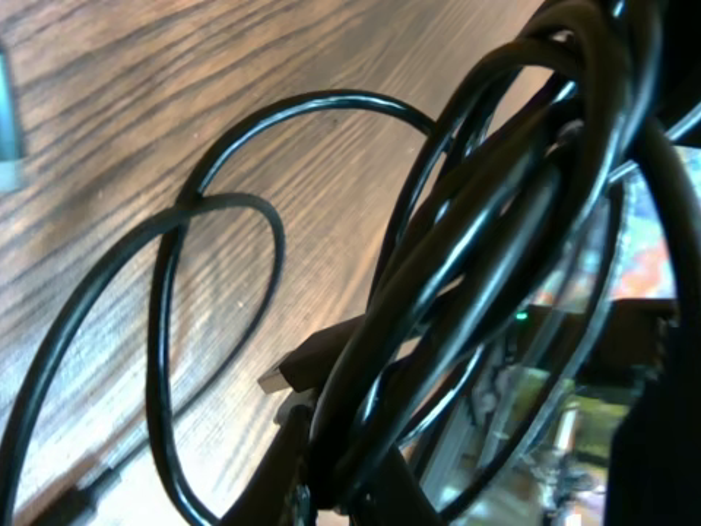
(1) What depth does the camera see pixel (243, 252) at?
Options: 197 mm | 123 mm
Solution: 197 mm
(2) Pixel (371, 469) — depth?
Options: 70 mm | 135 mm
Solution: 70 mm
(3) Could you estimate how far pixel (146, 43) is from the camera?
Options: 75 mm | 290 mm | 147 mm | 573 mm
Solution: 147 mm
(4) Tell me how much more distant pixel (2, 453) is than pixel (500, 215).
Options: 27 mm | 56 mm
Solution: 56 mm
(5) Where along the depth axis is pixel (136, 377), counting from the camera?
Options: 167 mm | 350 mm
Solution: 167 mm
